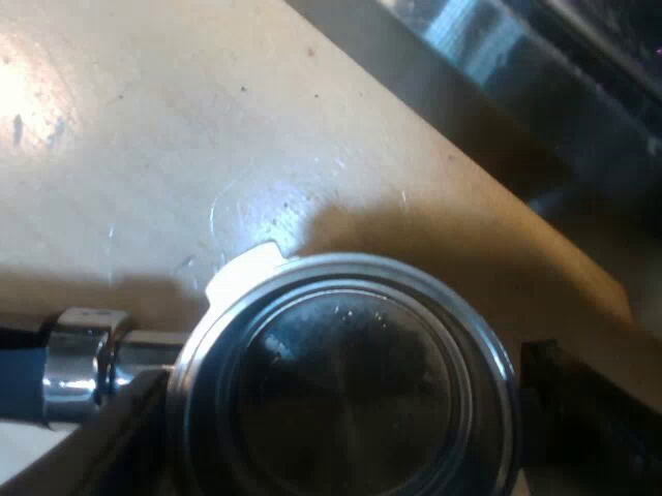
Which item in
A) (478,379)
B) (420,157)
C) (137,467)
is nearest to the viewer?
(137,467)

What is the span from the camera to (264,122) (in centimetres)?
15.2

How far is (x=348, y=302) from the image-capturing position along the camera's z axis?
13.5cm

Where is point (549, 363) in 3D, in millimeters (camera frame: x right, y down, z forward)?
(34, 17, 103)

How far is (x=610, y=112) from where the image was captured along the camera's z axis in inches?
3.68

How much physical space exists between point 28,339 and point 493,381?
0.096 meters

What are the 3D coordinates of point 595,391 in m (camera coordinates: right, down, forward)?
(0.037, 0.019, 0.092)

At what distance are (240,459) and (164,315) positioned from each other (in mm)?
53

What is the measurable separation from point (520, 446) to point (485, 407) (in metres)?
0.010

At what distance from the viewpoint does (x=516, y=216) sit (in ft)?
0.496

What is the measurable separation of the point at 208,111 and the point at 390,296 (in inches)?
2.53

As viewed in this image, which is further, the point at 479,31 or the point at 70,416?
the point at 70,416

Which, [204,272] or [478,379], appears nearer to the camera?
[478,379]

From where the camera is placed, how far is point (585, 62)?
0.302ft

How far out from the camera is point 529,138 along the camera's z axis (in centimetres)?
10.1

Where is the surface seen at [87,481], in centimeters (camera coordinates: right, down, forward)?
(-2.9, 2.5, 7.3)

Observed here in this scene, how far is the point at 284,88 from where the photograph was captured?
0.150 metres

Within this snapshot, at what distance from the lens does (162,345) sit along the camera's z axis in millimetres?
141

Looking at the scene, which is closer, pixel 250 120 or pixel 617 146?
pixel 617 146

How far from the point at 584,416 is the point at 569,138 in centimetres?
4.1

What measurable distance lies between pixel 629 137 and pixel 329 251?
3.08 inches

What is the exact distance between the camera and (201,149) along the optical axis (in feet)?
0.505

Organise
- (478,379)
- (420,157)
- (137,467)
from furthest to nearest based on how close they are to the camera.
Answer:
1. (420,157)
2. (478,379)
3. (137,467)
